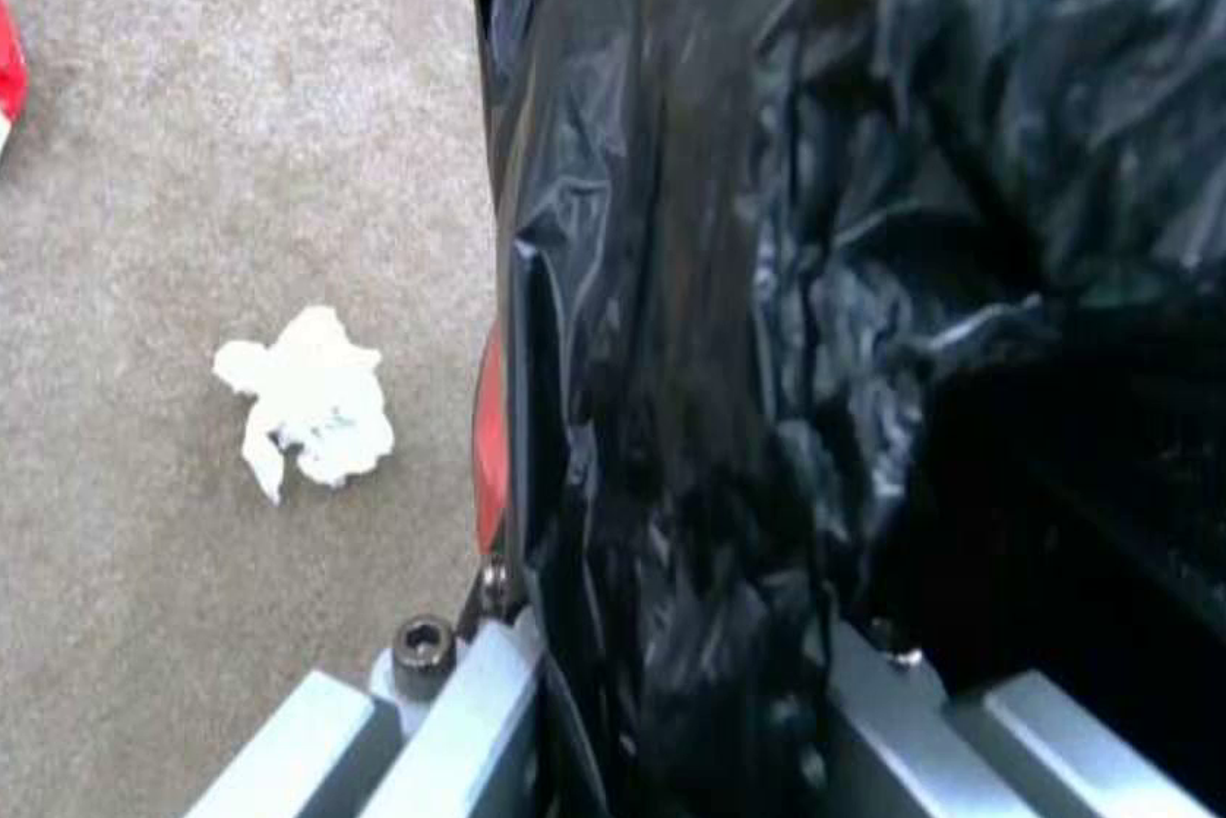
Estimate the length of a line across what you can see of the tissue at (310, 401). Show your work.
Physical size ≈ 7.1 cm
Opposite edges: (244, 424), (378, 378)
Size in the image = √((378 - 244)² + (424 - 378)²) = 142 px
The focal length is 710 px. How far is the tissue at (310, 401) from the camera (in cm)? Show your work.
Depth = focal length · physical size / size in the image = 710 · 7.1 / 142 = 35.5 cm
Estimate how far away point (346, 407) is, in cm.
38.4
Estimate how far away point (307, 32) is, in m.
0.509
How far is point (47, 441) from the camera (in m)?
0.341
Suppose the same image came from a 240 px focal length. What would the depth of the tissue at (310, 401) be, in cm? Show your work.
Depth = focal length · physical size / size in the image = 240 · 7.1 / 142 = 12.0 cm
